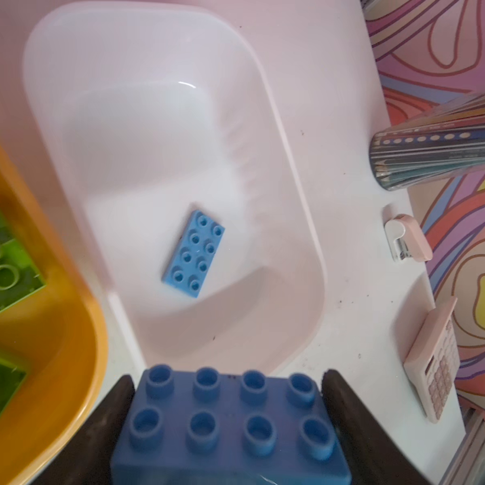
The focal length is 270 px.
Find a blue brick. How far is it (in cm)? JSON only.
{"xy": [228, 433], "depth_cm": 6.7}
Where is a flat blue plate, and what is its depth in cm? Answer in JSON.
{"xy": [193, 253], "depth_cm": 22.8}
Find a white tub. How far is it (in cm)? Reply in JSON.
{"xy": [144, 147], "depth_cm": 22.3}
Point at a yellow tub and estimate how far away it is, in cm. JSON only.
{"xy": [64, 336], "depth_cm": 18.2}
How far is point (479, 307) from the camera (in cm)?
45.8
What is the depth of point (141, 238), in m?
0.22
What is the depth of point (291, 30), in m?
0.33
